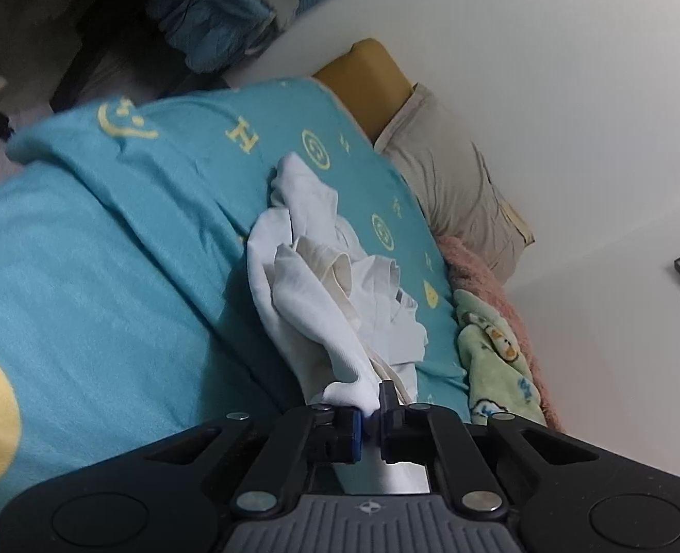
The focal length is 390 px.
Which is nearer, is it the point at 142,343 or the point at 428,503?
the point at 428,503

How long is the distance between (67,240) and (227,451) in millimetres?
197

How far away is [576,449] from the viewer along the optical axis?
0.227ft

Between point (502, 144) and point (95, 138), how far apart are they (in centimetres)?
123.6

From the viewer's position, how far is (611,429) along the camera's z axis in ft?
2.570

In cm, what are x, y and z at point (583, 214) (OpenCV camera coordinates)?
(92.6, -25.3, 124.9)

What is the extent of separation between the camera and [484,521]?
0.052 m

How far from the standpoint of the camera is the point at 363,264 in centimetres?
45.9

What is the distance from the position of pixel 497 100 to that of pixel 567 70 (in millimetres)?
293

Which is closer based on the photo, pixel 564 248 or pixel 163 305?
pixel 163 305

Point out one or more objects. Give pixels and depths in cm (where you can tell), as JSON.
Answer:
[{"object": "grey pillow", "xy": [450, 180], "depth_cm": 105.0}, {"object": "white shirt", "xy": [316, 289]}, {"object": "teal bed cover", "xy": [84, 258], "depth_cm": 20.1}, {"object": "green fleece blanket", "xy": [496, 366], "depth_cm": 75.9}]

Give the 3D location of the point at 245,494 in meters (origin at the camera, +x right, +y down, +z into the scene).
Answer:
(-0.018, 0.039, 0.061)

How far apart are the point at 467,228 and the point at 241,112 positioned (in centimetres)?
82.7

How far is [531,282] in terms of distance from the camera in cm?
143.6

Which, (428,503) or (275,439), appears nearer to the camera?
(428,503)

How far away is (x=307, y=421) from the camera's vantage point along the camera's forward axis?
9.4 cm

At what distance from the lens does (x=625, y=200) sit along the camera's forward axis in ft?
3.882

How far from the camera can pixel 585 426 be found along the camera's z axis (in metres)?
0.847
